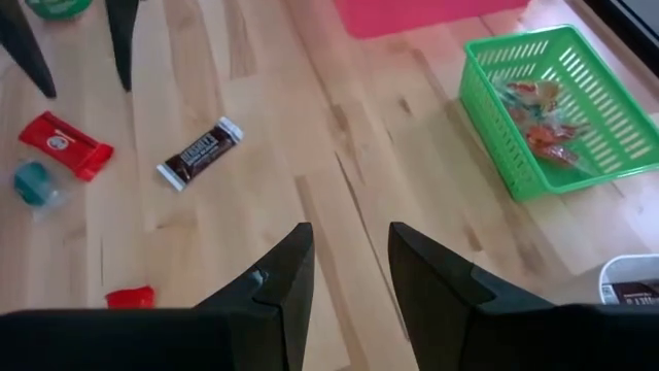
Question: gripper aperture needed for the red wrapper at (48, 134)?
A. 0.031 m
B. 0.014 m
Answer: A. 0.031 m

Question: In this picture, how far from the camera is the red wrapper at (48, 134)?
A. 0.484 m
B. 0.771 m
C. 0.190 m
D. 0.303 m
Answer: D. 0.303 m

